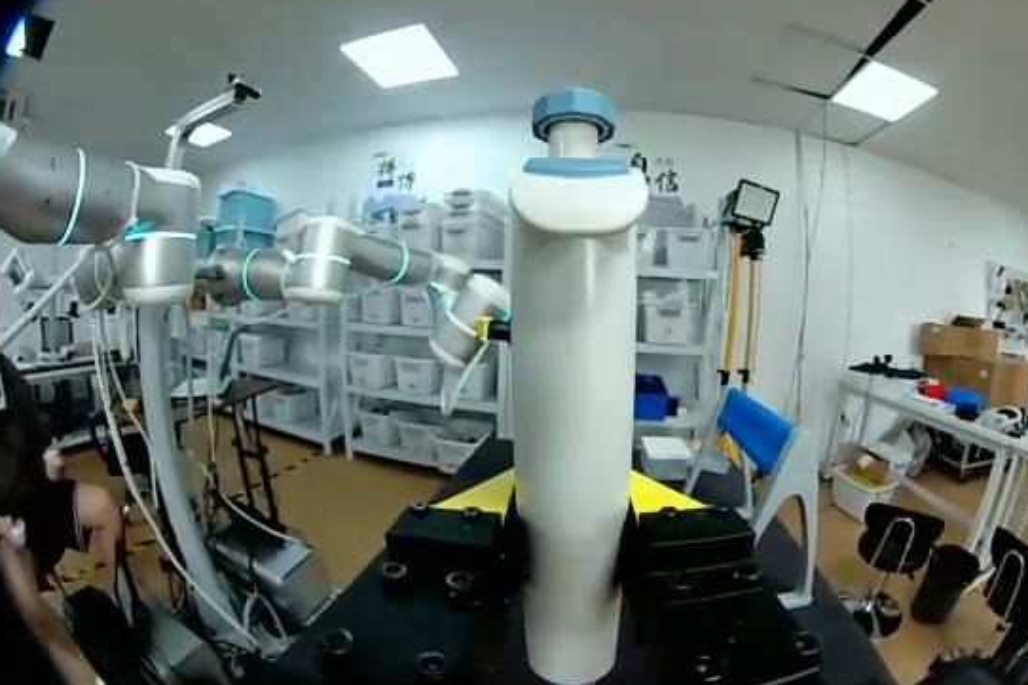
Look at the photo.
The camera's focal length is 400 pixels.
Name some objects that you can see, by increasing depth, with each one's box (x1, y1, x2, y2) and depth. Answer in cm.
- white desk: [823, 372, 1017, 565], 170.9 cm
- cardboard box: [848, 446, 890, 486], 179.6 cm
- blue bin: [633, 374, 670, 421], 212.2 cm
- white shelf: [349, 436, 440, 469], 242.4 cm
- white shelf: [237, 364, 321, 389], 243.3 cm
- white shelf: [258, 416, 340, 444], 247.4 cm
- blue bin: [214, 226, 273, 250], 272.0 cm

